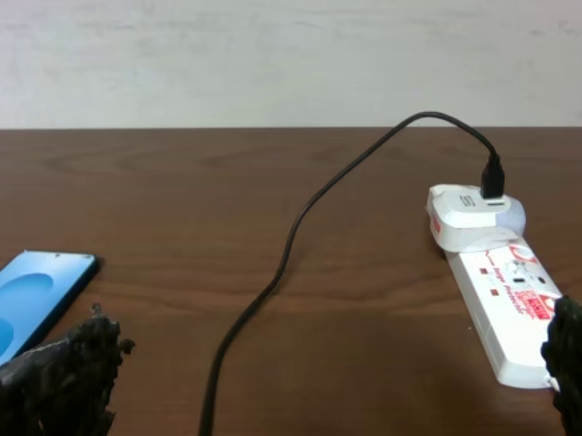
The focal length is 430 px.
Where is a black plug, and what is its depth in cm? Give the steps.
Position in the image: (493, 174)
Edges: (492, 155), (492, 198)
Size in pixels = 198 - 155 = 43 px
Actual size: about 3.3 cm
Depth = focal length * actual size / size in pixels = 430 * 3.3 / 43 = 33.0 cm
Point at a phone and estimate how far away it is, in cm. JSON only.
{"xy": [0, 323], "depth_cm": 30.1}
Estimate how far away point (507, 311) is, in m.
0.283
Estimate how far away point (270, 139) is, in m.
0.580
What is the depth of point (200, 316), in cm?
31.6
